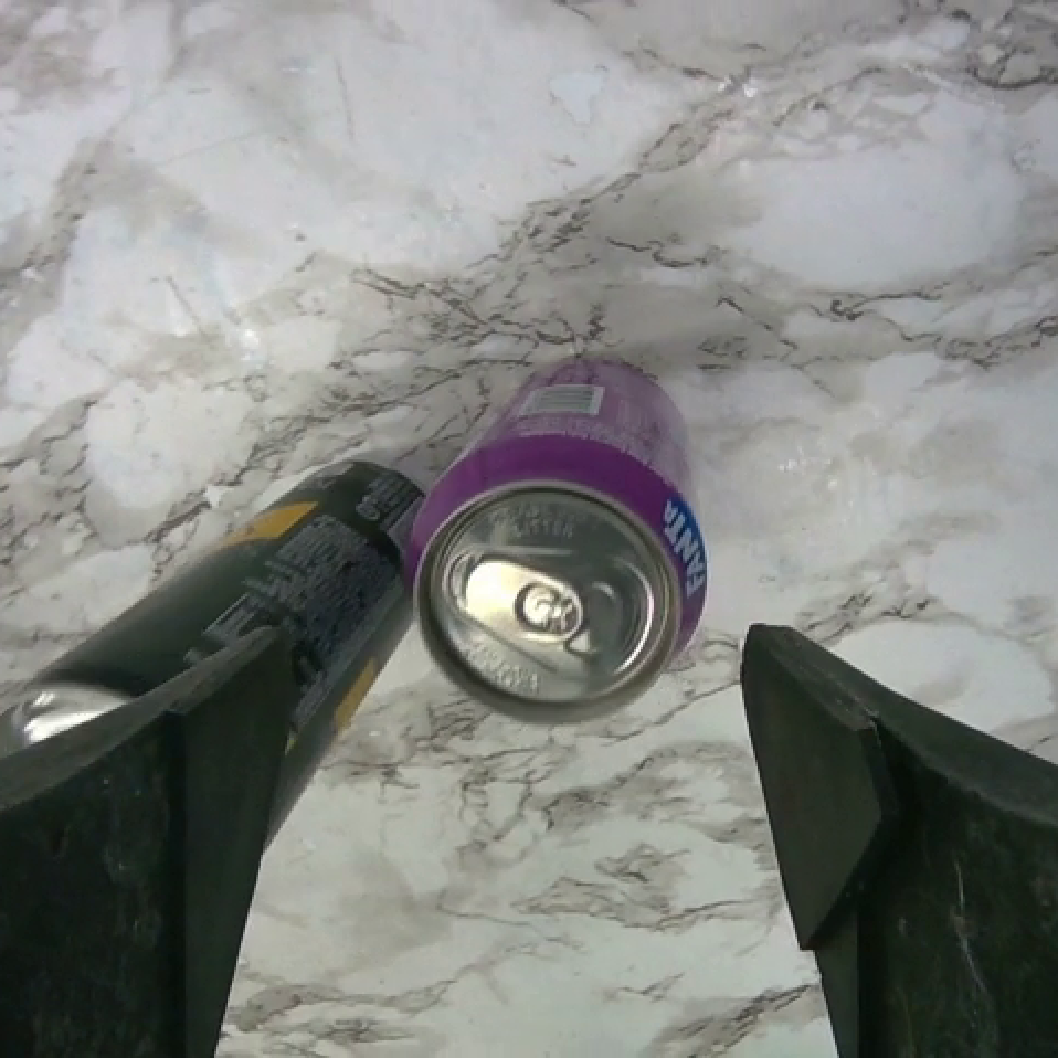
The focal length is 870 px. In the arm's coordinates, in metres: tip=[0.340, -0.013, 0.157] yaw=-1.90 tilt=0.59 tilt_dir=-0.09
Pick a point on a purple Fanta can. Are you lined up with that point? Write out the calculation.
Purple Fanta can: pixel (557, 562)
Going straight down, the gripper lands at: (541, 585)
Offset right in the picture ≈ 0.003 m
Offset up in the picture ≈ 0.005 m
Picture right, in the arm's axes = (cos(yaw), sin(yaw)) = (cos(-1.90), sin(-1.90)) = (-0.323, -0.946)
Picture up, in the arm's axes = (-sin(yaw), cos(yaw)) = (0.946, -0.323)
Move = offset right · picture right + offset up · picture up = 0.003 · (-0.323, -0.946) + 0.005 · (0.946, -0.323) = (0.004, -0.004) m
Goal = tip + move = (0.340, -0.013) + (0.004, -0.004) = (0.344, -0.017) m
Distance to move = √(0.004² + (-0.004)²) = 0.006 m
Lined up (within 0.02 m)? 0.006 < 0.02, so yes
